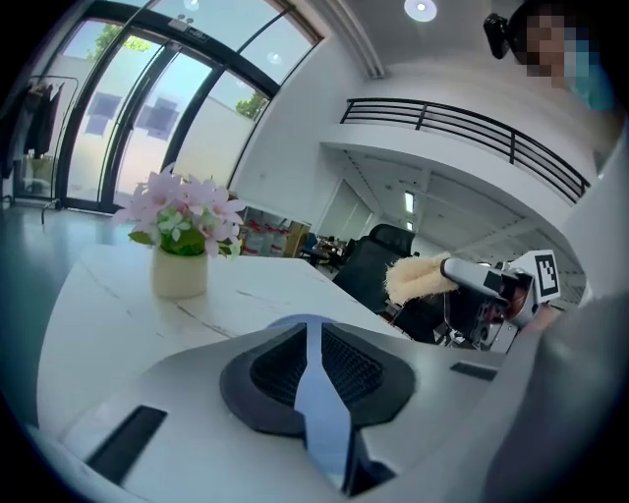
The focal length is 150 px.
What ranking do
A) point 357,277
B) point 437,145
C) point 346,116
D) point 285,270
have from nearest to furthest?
1. point 285,270
2. point 357,277
3. point 437,145
4. point 346,116

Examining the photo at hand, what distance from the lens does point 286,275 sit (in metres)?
0.46

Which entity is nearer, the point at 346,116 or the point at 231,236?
the point at 231,236

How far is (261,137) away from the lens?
5.985 ft

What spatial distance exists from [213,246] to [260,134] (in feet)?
8.01

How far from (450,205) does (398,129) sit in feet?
5.53

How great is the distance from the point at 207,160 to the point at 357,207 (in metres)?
4.30

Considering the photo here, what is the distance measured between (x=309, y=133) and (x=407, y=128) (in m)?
1.70

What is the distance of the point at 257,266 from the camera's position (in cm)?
42.6

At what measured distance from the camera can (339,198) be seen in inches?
153.20

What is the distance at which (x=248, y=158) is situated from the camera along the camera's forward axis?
1867 mm

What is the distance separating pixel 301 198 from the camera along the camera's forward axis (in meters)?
2.94

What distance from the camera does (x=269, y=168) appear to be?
2.18 m

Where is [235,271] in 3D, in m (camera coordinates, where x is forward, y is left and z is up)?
(0.343, 0.199, -0.054)

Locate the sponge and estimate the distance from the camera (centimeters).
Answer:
[418, 278], 15.9 centimeters

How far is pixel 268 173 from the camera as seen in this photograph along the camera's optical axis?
2.21 m

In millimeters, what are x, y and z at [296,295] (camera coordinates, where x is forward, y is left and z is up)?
(380, 49, -120)

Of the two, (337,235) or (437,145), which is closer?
(437,145)
